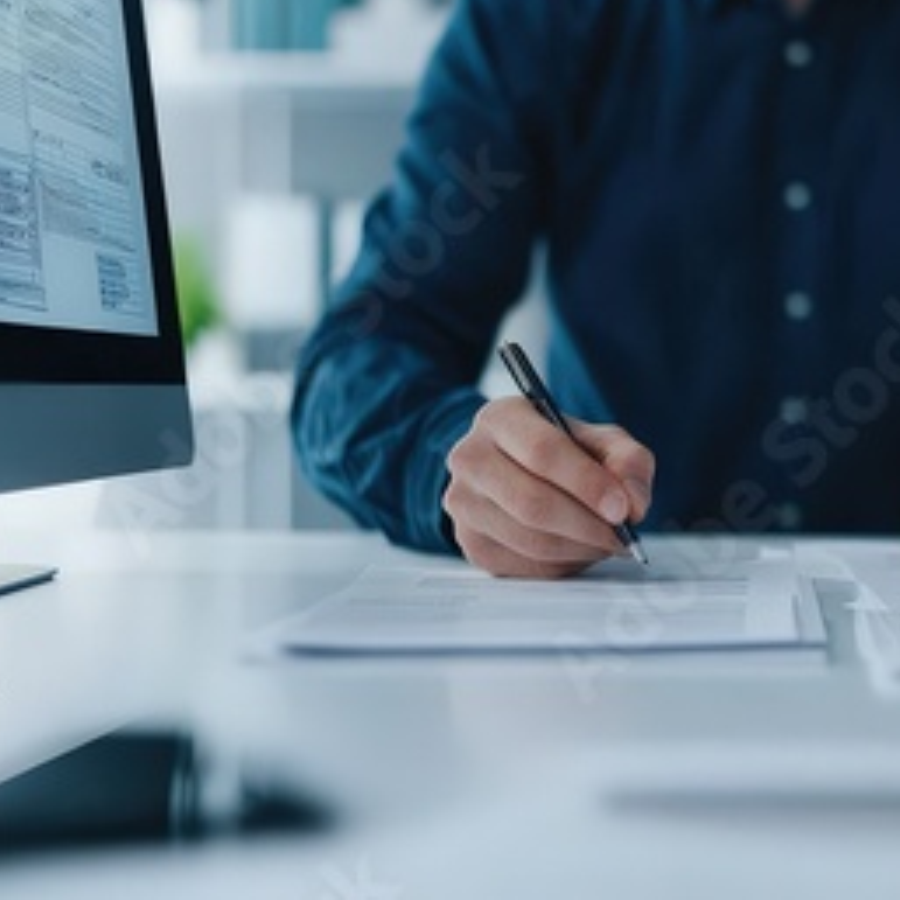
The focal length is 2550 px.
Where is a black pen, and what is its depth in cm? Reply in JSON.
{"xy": [558, 421], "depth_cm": 140.2}
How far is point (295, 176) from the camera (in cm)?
345.8
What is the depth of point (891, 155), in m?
2.124
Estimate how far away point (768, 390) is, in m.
2.101
